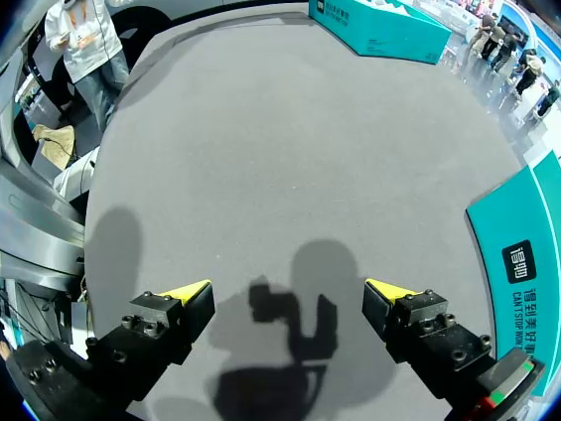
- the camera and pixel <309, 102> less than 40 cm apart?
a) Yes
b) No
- a)
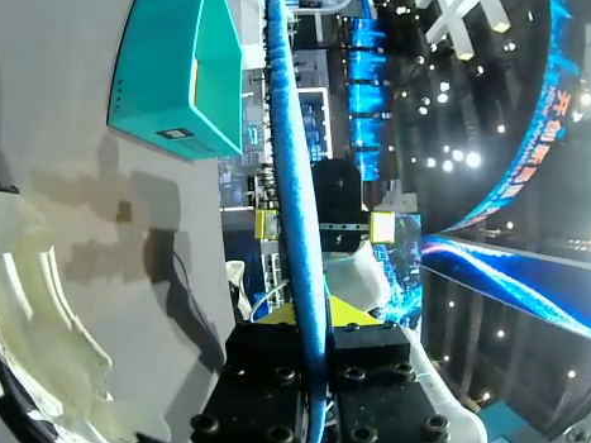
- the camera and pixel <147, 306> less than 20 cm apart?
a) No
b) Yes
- a)
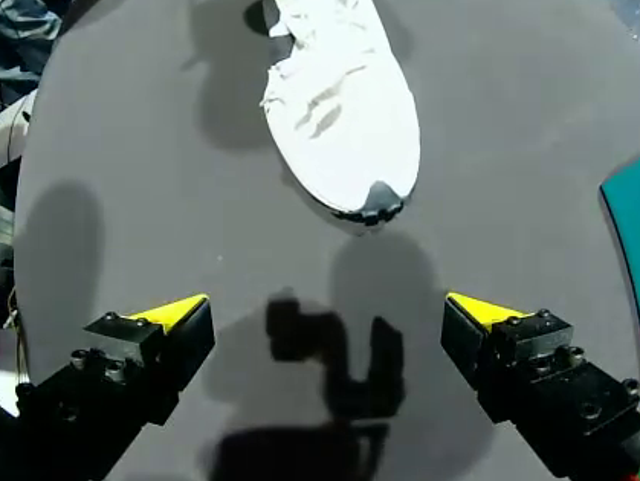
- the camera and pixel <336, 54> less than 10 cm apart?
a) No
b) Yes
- a)
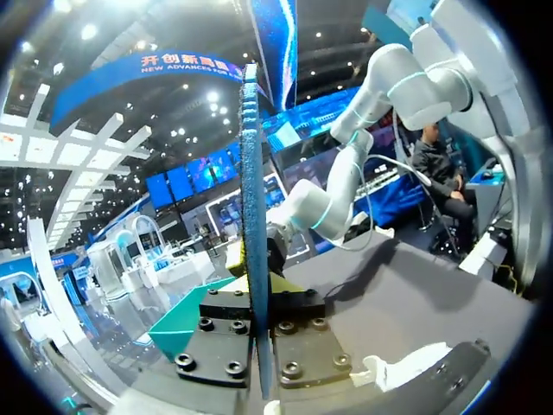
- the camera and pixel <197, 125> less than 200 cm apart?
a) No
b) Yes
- a)
